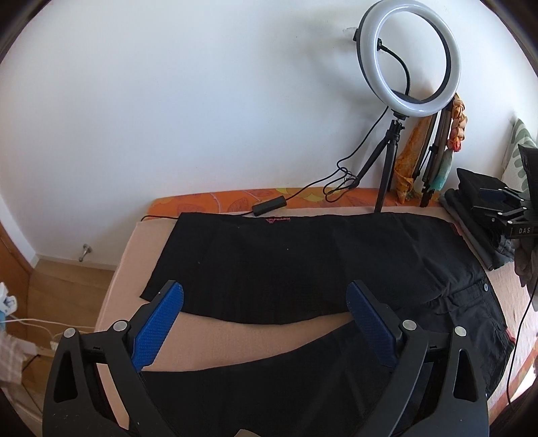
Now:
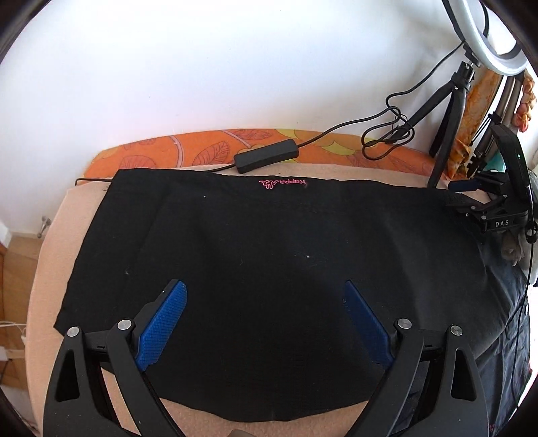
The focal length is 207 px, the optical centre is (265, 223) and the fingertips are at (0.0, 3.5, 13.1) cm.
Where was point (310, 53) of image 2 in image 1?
[290, 140]
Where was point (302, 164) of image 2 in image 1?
[289, 209]
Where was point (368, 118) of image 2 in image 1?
[327, 177]
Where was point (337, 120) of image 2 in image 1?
[310, 180]
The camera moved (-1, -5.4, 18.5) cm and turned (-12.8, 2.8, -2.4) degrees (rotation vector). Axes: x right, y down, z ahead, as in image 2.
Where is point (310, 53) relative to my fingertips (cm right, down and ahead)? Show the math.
Same point in image 1: (290, 140)
Lens distortion: too large to triangulate
Estimated depth: about 19.4 cm
Right of the camera: about 5.9 cm
Down from the camera: about -21.7 cm
Offset = (right, down, depth) - fingertips = (5.9, -21.7, 19.4) - (0.0, 3.5, 13.1) = (5.9, -25.2, 6.3) cm
Would the fingertips close on that exact spot? no
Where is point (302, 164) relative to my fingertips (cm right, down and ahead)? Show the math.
Same point in image 1: (289, 209)
Lens distortion: small
Without the rotation = (289, 209) rotated by (12.8, -2.8, 2.4) degrees = (281, 162)
Disparity in x = 281 - 302 = -21 px
Pixels from centre = 281 - 265 = 16 px
Depth = (focal length * move right - pixels from centre * move ahead) / disparity = (207 * (-1) - 16 * 18.5) / (-21) = (-207 - 296) / (-21) = -503 / (-21) = 24.0 cm
Right of the camera: about 4.5 cm
Down from the camera: about -7.0 cm
Offset = (right, down, depth) - fingertips = (4.5, -7.0, 24.0) - (0.0, 3.5, 13.1) = (4.5, -10.5, 10.9) cm
Would the fingertips close on that exact spot? no
